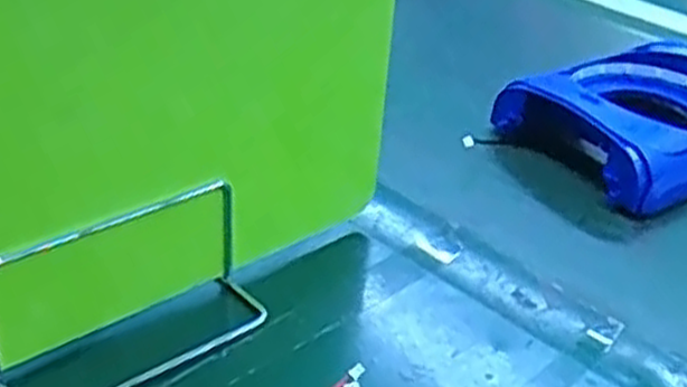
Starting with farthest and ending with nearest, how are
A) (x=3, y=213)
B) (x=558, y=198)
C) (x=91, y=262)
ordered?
(x=558, y=198)
(x=3, y=213)
(x=91, y=262)

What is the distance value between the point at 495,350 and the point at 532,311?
4.6 cm

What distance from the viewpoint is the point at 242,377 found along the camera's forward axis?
487mm

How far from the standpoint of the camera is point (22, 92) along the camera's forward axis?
1.445 ft

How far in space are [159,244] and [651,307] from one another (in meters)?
0.31

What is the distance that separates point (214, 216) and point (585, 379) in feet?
0.77

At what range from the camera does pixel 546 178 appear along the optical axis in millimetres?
687

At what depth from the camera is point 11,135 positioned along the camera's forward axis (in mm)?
472

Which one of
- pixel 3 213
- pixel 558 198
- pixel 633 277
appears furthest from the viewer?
pixel 558 198

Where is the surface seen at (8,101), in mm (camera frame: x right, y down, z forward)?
(-165, -46, 440)

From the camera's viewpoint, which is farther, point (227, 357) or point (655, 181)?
point (655, 181)

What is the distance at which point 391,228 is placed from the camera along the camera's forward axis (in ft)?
2.00

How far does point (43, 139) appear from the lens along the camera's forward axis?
0.49 metres

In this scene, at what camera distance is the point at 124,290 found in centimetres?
50.7

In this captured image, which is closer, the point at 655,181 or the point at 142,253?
the point at 142,253

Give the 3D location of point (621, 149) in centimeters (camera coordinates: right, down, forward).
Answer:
(20.8, -3.3, 65.4)

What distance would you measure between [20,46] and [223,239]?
0.18 m

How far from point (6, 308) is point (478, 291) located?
0.917 feet

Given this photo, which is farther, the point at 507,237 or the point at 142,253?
the point at 507,237

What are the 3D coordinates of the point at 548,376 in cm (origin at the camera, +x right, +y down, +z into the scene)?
(11.8, 10.5, 50.5)

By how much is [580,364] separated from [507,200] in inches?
6.53

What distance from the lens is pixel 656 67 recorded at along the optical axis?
0.77 metres

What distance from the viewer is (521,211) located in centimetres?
64.1
